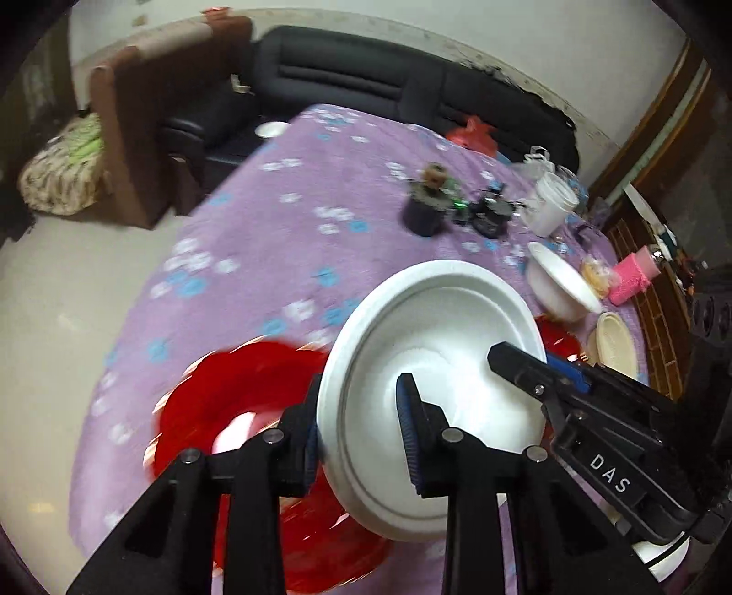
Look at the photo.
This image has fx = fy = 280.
the surface at [521, 158] depth value: 112.9 centimeters
the red plate at pixel [238, 412] depth value: 19.2 centimeters
the surface at [409, 394] range from camera: 11.1 centimeters
the table at pixel [284, 228] z distance from camera: 31.2 centimeters
depth to the white foam bowl at pixel [438, 347]: 15.6 centimeters
depth to the surface at [367, 240]: 33.7 centimeters
lens-to-surface at [426, 170] distance: 30.7 centimeters
farther target (the surface at [221, 483], the surface at [269, 90]): the surface at [269, 90]
